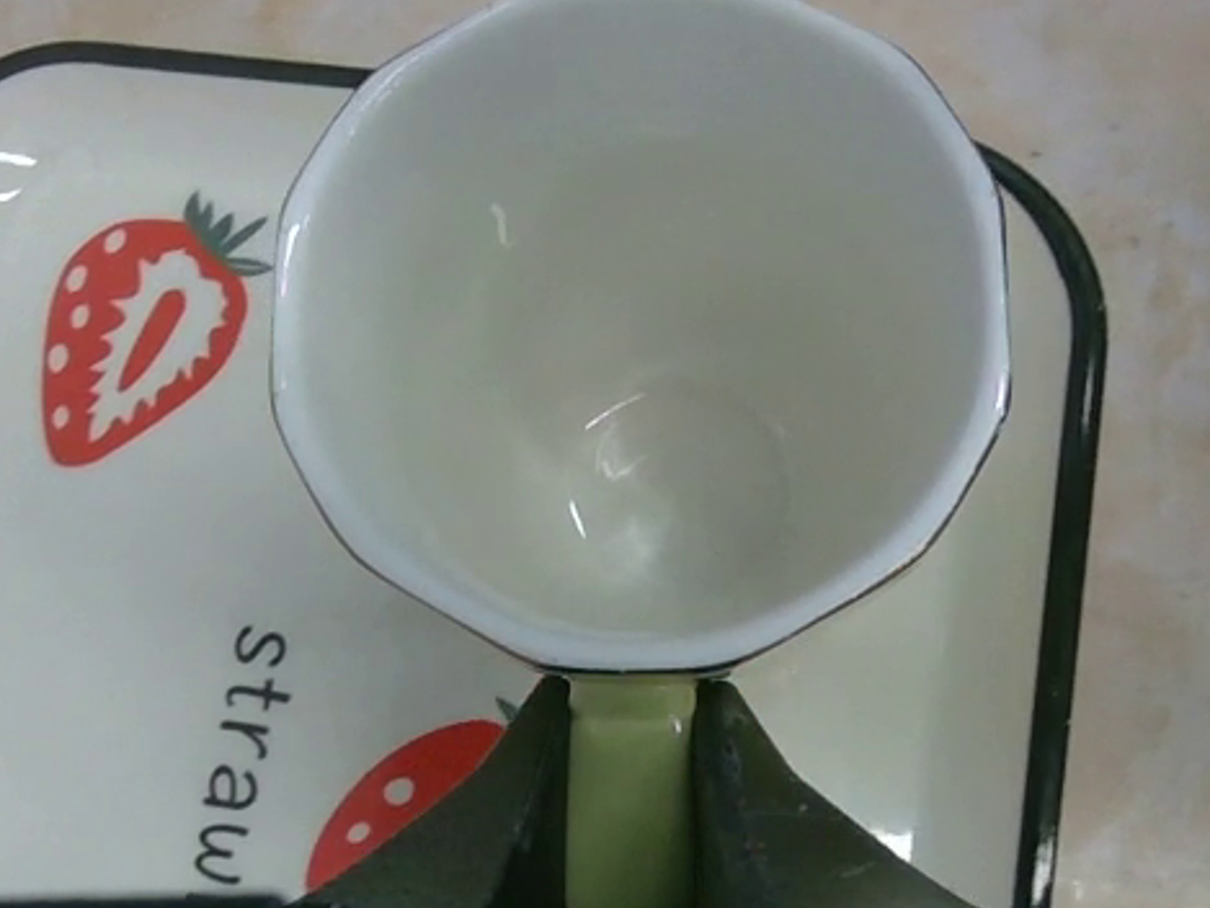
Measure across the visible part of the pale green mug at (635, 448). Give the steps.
Actual size ≈ 7.4 cm
Endpoints: (278, 242), (873, 585)
Size in the image = √((873 - 278)² + (585 - 242)²) = 687 px
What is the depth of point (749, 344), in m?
0.161
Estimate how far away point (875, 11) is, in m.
0.252
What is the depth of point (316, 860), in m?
0.230
